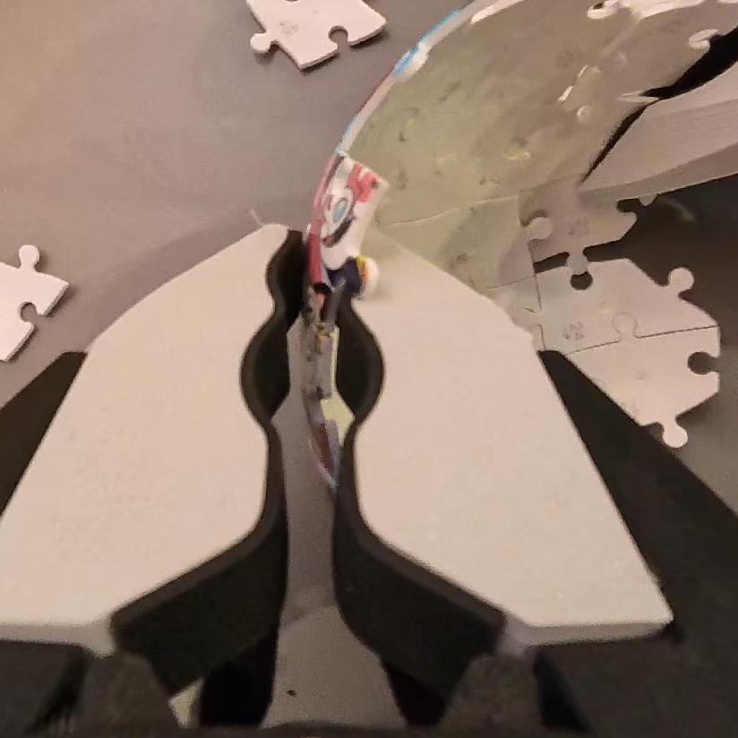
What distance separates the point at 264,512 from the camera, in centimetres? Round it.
7 centimetres.
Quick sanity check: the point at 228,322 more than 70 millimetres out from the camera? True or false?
True.
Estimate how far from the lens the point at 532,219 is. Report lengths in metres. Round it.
0.18 metres.
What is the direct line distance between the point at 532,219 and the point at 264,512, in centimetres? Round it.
13 centimetres.
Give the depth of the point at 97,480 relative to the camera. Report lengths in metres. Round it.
0.08 metres.
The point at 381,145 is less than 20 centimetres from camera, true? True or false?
True.
